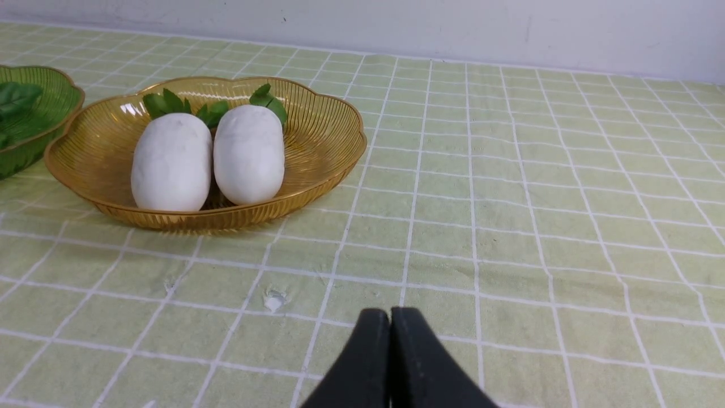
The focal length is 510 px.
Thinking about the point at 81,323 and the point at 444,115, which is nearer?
the point at 81,323

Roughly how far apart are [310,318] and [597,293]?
0.625 feet

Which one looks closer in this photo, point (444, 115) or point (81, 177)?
point (81, 177)

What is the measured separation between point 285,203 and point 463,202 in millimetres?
153

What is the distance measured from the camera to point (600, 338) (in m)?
0.310

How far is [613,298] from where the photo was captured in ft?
1.111

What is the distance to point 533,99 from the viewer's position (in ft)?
2.067

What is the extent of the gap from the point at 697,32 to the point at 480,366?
0.629 meters

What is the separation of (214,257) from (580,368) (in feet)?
0.793

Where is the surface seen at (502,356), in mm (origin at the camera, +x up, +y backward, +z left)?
(-82, -295, -74)

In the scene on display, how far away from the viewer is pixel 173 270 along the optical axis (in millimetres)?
342

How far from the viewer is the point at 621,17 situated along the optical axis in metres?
0.685

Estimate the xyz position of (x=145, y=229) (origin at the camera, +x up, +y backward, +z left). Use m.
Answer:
(-0.012, -0.374, 0.165)

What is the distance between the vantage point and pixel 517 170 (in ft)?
1.568

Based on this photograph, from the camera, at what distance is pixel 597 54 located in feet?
2.354

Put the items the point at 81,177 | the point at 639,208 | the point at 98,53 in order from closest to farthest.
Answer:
the point at 81,177 < the point at 639,208 < the point at 98,53

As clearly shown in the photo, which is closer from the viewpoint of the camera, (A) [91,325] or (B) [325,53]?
(A) [91,325]

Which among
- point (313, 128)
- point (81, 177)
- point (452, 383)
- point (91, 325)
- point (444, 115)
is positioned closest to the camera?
point (452, 383)

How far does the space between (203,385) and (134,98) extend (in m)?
0.320

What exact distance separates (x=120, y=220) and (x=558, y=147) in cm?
40.7

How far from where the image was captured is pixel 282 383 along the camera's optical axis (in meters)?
0.273

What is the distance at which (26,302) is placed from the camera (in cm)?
31.1

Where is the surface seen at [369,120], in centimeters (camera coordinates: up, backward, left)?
(10.1, -55.9, 0.5)
